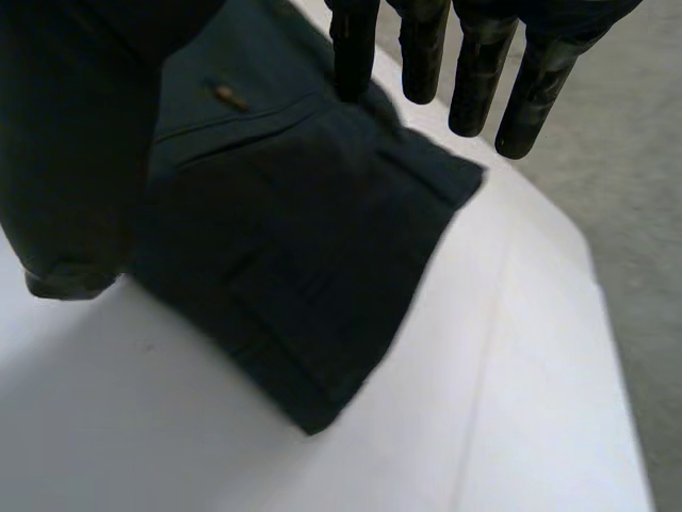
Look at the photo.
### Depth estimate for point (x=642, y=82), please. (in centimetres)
Estimated at 50.5 cm.

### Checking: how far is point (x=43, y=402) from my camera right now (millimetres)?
I'd say 108 mm.

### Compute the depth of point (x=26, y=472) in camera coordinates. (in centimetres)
Maybe 9.8 cm.

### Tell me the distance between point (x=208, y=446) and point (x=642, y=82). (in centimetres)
Roughly 61.7 cm in a straight line.

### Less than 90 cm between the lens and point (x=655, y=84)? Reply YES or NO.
YES

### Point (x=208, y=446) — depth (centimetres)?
Roughly 12.4 cm from the viewpoint.

